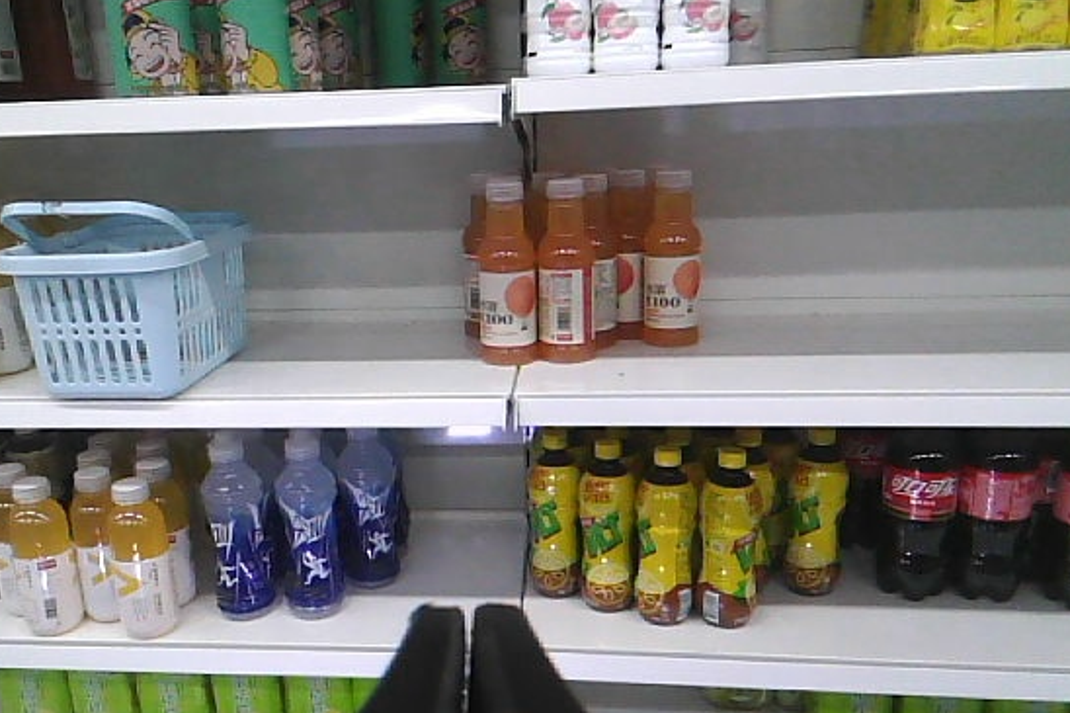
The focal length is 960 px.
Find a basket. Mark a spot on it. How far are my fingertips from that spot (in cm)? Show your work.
Where the fingertips would meet: pixel (467, 676), depth ≈ 12.0 cm
Basket: pixel (129, 297), depth ≈ 95.3 cm
Ahead = object depth − fingertip depth = 95.3 − 12.0 = 83.3 cm
Right of the fingertips ≈ -33.1 cm
Down from the fingertips ≈ -16.6 cm
Straight-line distance = √(ahead² + right² + down²) = √(83.3² + (-33.1)² + (-16.6)²) = 91.2 cm
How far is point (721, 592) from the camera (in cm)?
106.7
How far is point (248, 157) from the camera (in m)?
1.265
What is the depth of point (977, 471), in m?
1.068
